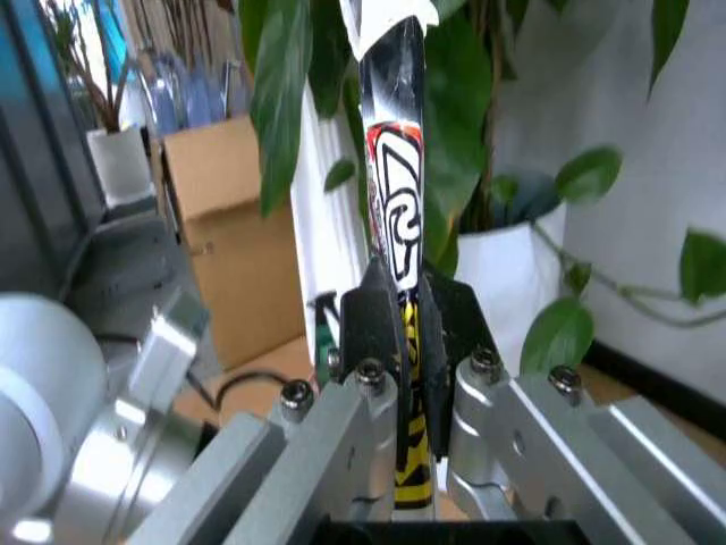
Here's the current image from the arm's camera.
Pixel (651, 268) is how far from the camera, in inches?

Its depth is about 30.3 inches.

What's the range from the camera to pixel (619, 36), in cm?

Around 72.2 centimeters.

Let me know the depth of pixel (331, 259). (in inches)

Depth: 39.8 inches.

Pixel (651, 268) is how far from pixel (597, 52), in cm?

About 36.1 centimeters apart.

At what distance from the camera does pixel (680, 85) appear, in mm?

It's 661 millimeters away.

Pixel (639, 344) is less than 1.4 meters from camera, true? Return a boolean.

True

